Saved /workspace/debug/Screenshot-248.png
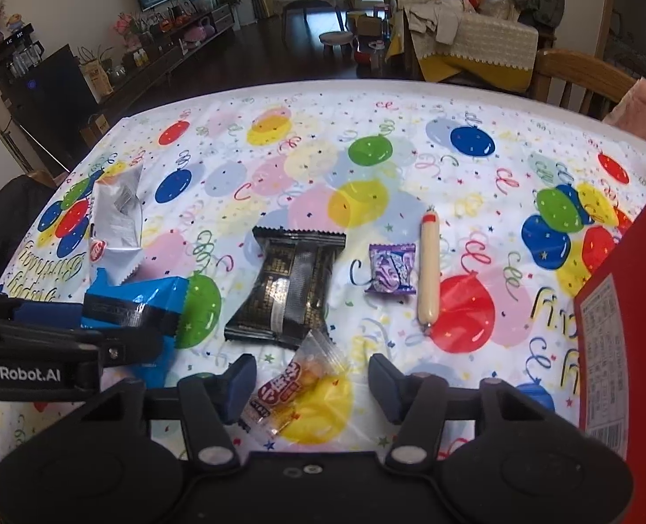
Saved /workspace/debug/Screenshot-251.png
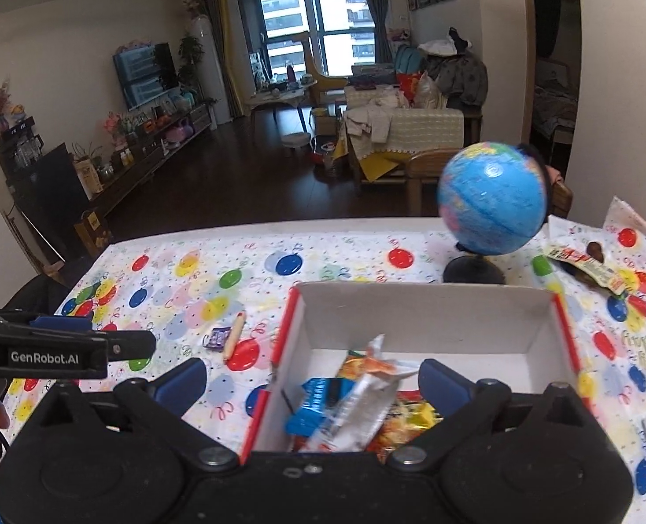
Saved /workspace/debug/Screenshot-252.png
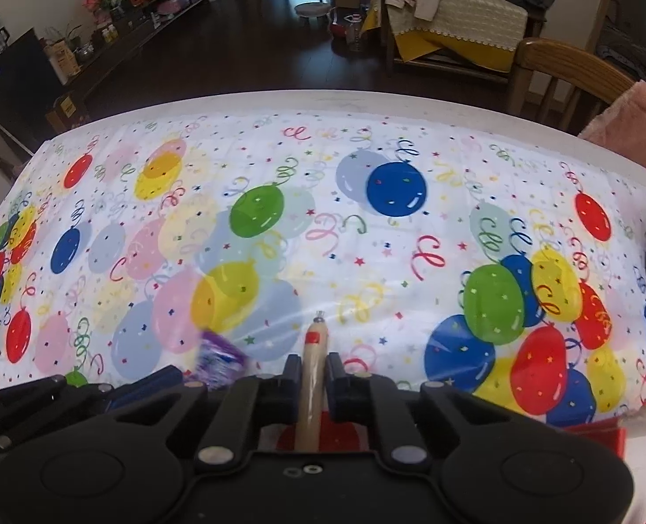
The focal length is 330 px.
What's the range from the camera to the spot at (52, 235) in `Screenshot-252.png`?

23.4 cm.

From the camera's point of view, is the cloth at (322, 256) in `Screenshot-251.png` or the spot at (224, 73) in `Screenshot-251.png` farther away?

The spot at (224, 73) in `Screenshot-251.png`.

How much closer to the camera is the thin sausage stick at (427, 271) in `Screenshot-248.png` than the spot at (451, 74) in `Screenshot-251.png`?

141.3 cm.

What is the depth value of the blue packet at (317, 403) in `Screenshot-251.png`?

27.8 cm.

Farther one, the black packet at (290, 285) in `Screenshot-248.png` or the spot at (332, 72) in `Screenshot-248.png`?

The spot at (332, 72) in `Screenshot-248.png`.

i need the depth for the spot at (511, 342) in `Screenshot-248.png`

16.0 cm.

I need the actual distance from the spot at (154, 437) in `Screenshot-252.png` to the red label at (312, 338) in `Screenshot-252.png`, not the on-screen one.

9.7 cm.

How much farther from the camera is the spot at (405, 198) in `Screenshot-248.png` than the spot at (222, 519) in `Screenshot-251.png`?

19.4 cm.

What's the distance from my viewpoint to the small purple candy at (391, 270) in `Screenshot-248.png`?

19.2 cm.

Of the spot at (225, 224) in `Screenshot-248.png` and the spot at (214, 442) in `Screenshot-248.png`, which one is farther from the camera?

The spot at (225, 224) in `Screenshot-248.png`.

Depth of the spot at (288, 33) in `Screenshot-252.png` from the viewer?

201.6 cm.

